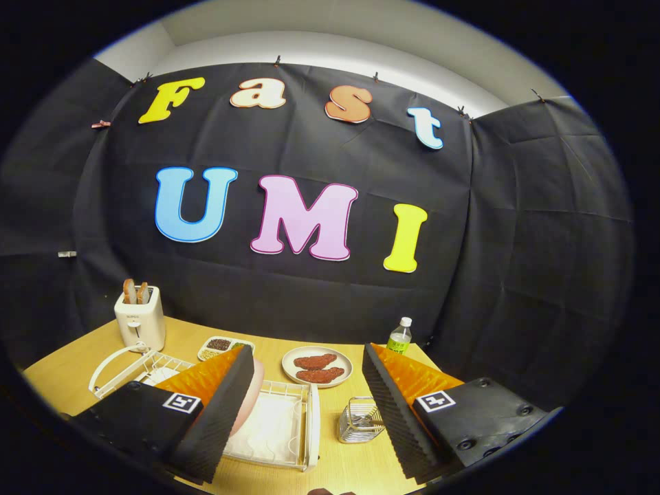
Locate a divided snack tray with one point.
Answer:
(224, 346)

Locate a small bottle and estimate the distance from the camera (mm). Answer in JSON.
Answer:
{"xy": [399, 335], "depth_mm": 531}

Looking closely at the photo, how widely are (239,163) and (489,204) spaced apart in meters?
1.053

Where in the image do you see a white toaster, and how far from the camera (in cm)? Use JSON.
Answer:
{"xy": [140, 320], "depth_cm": 38.3}

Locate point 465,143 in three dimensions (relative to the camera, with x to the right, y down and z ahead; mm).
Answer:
(714, -625, 893)

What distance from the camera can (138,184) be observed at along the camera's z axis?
0.577 metres

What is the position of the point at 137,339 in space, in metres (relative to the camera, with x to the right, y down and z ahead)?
(-0.494, 0.271, 0.369)

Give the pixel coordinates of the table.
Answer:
[73, 375]

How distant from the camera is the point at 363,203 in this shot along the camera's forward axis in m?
0.787

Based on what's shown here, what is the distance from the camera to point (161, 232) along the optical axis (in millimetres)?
623

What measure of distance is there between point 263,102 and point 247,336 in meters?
0.984

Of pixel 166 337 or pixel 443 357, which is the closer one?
pixel 166 337

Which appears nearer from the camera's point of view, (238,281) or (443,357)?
(238,281)

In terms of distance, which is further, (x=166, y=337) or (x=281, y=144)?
(x=281, y=144)

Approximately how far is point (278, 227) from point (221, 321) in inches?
17.27

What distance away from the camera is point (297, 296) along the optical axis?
29.73 inches

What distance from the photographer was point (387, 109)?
2.558ft

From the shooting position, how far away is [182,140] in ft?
1.981

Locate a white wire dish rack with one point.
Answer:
(286, 430)

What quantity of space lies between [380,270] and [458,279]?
441mm

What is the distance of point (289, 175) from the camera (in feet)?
2.342

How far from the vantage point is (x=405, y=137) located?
2.655 feet

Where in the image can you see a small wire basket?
(360,419)
